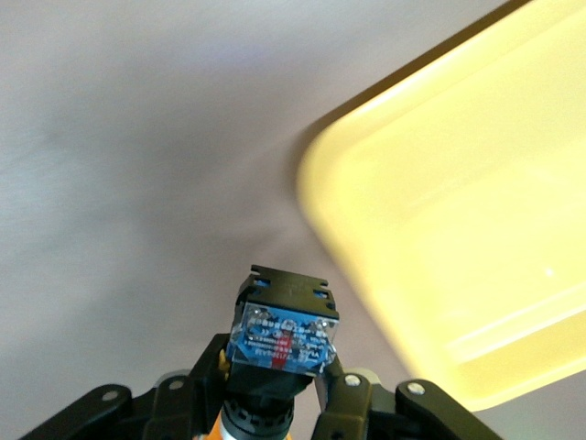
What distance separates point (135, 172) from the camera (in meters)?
0.19

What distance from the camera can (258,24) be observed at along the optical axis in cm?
16.5

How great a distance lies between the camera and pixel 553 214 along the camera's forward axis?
0.23m

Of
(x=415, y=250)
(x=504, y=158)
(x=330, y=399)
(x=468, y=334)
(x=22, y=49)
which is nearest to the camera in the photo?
(x=330, y=399)

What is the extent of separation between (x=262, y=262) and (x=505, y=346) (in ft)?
0.70

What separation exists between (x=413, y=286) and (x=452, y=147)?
0.323 feet

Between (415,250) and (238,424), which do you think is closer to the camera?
(238,424)

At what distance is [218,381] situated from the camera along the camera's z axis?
0.13m

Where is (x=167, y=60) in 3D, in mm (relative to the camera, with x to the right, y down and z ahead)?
(-61, -77, 169)

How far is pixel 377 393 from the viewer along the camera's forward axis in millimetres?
116

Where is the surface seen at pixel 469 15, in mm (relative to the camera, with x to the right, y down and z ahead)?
(85, -100, 170)

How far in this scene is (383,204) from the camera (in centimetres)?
21.7

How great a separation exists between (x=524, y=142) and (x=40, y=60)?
258 millimetres

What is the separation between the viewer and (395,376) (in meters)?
0.29

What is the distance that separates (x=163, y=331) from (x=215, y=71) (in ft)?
0.58

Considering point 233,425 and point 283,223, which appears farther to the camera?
point 283,223

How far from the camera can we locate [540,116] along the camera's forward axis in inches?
7.86

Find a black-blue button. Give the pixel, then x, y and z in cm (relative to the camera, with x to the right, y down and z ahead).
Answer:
(283, 338), at (-0.4, 4.0, 12.0)
